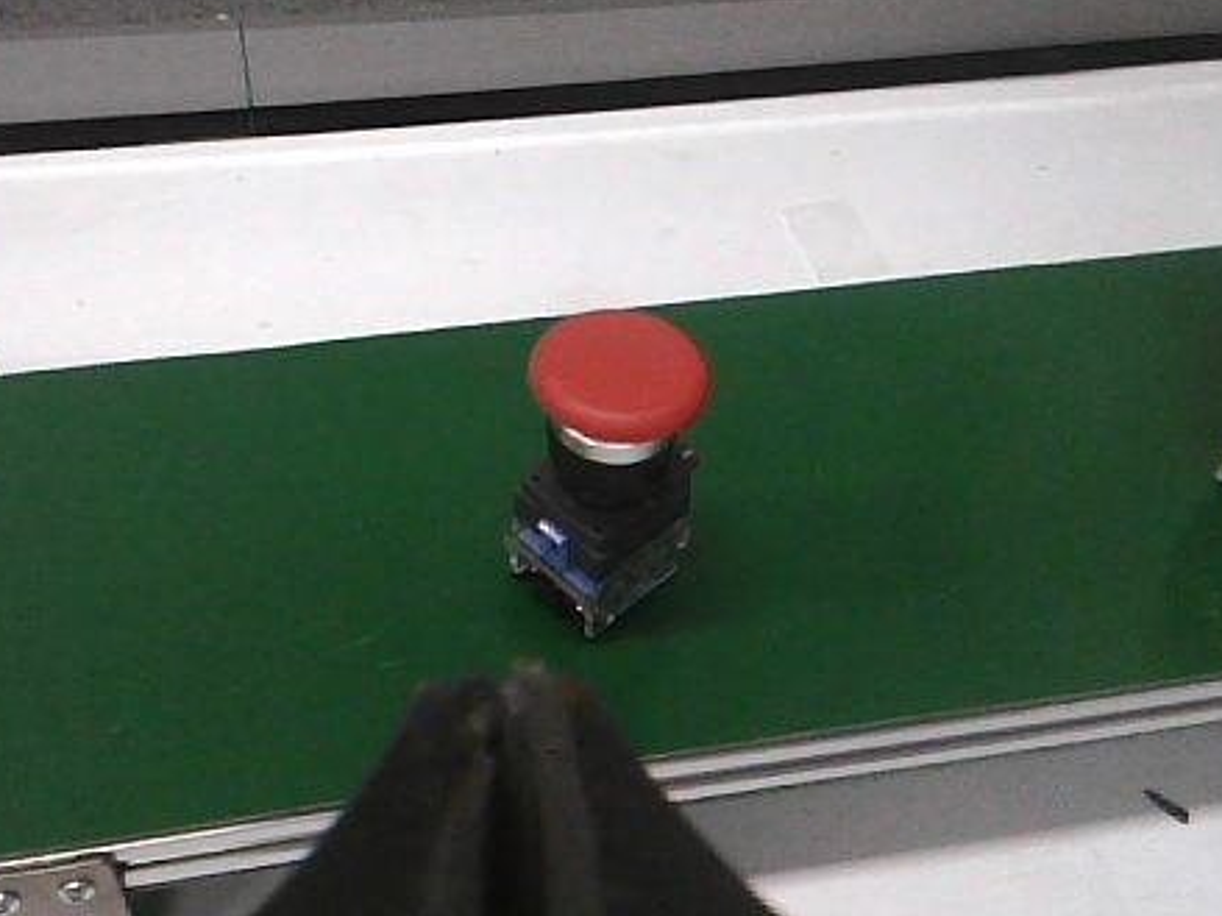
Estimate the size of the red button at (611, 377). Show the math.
Actual size ≈ 3.8 cm
Endpoints: (530, 377), (708, 377)
Size in pixels = 708 − 530 = 178 px
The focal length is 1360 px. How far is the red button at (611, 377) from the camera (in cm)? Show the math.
Depth = focal length × actual size ÷ size in pixels = 1360 × 3.8 ÷ 178 = 29.0 cm
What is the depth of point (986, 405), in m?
0.385
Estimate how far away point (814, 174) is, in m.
0.569
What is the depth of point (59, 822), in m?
0.297
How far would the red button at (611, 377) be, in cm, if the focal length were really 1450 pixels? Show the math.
Depth = focal length × actual size ÷ size in pixels = 1450 × 3.8 ÷ 178 = 31.0 cm
